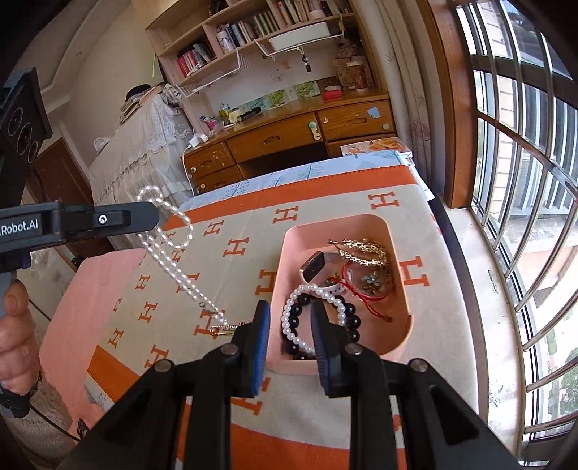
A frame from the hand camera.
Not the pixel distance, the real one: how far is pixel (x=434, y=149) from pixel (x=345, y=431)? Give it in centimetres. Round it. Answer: 103
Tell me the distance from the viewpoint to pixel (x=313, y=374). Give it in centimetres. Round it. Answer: 19
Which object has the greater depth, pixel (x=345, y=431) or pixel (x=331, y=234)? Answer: pixel (x=331, y=234)
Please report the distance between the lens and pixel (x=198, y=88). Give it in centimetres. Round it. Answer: 101
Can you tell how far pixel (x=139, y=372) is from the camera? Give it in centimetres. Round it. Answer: 26
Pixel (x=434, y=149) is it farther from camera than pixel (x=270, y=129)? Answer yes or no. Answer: no
